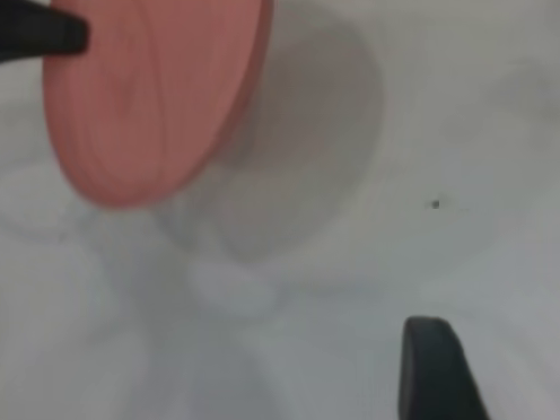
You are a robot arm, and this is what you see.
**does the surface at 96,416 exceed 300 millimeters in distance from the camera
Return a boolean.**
True

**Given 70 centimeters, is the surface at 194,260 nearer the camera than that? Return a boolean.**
True

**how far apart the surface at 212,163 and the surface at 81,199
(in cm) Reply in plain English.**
Measured point to point, the surface at 212,163 and the surface at 81,199 are 11.9 centimeters apart.

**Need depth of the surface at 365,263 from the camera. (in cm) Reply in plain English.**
The surface at 365,263 appears at a camera distance of 40.5 centimeters.

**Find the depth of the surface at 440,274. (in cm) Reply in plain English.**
The estimated depth of the surface at 440,274 from the camera is 38.2 centimeters.

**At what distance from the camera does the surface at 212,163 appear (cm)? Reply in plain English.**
The range from the camera to the surface at 212,163 is 48.8 centimeters.

